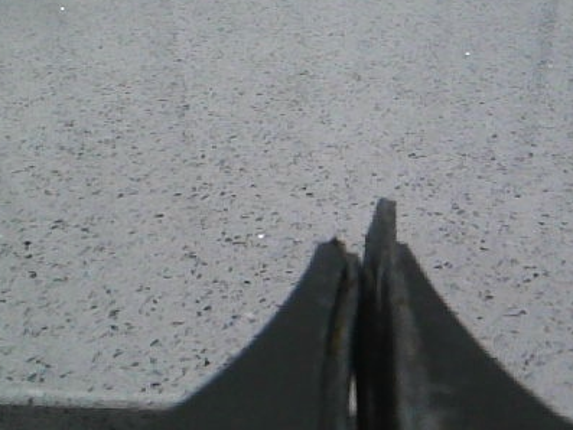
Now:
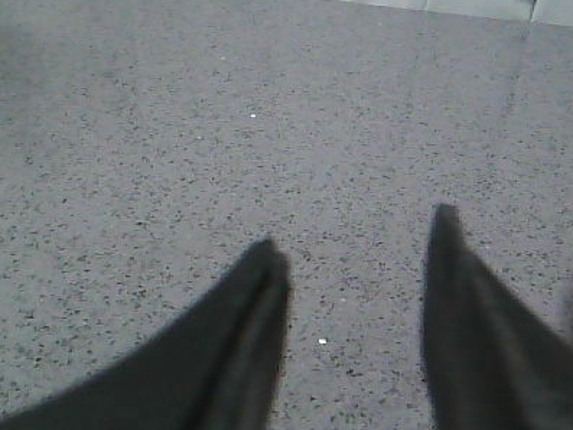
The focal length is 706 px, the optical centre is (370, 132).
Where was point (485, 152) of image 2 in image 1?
out of view
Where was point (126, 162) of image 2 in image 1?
[161, 17]
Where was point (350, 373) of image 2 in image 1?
[412, 149]
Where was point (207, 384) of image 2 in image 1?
on the gripper
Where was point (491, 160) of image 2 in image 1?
[544, 5]
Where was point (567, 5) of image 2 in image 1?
out of view
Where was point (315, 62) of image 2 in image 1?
out of view
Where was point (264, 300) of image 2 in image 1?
on the gripper
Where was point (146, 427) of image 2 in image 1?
on the gripper
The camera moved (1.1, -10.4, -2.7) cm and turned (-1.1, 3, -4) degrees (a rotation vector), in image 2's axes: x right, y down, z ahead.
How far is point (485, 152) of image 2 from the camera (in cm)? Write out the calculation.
Same point in image 1: out of view, so can't triangulate
Depth by eye ~ 50.1 cm
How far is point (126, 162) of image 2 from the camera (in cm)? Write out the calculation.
Same point in image 1: (161, 17)
Lens distortion: small
With the camera's turn undone = (161, 17) rotated by (1.1, -3, 4) degrees = (129, -15)
Shift in y = -15 - 162 = -177 px
Pixels from centre = -15 - 132 = -147 px
Depth = (focal length * move down - pixels from centre * move ahead) / shift = (706 * (-10.4) - (-147) * (-2.7)) / (-177) = (-7342.4 - 396.9) / (-177) = -7739.3 / (-177) = 43.7 cm
